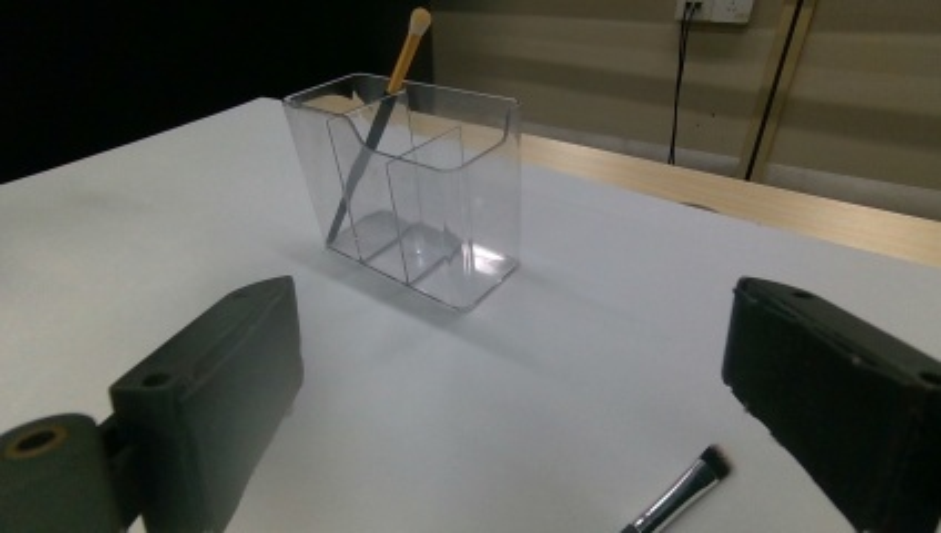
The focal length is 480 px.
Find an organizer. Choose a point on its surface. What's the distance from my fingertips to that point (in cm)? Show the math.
Where the fingertips would meet: at (507, 293), depth ≈ 11.2 cm
Organizer: at (407, 132), depth ≈ 29.8 cm
Ahead = object depth − fingertip depth = 29.8 − 11.2 = 18.6 cm
Right of the fingertips ≈ -4.7 cm
Down from the fingertips ≈ -8.9 cm
Total distance = √(ahead² + right² + down²) = √(18.6² + (-4.7)² + (-8.9)²) = 21.1 cm
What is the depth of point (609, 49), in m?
1.375
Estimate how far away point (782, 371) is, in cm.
7.7
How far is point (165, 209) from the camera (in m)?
0.391
